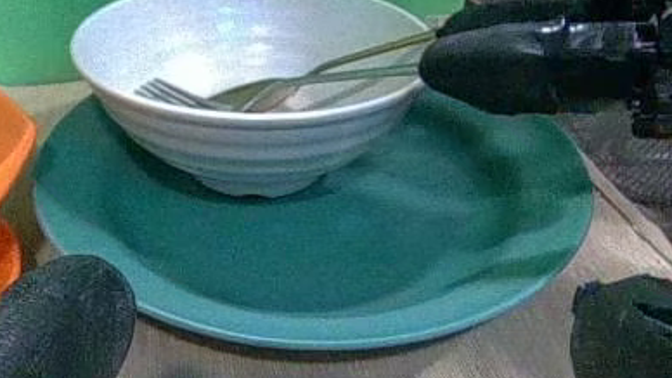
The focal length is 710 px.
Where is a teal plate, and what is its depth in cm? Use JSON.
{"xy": [411, 245], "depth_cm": 28.1}
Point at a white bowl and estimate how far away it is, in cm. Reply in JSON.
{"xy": [206, 37], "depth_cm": 35.0}
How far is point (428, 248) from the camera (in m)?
0.277
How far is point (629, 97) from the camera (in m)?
0.208
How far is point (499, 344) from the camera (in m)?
0.244
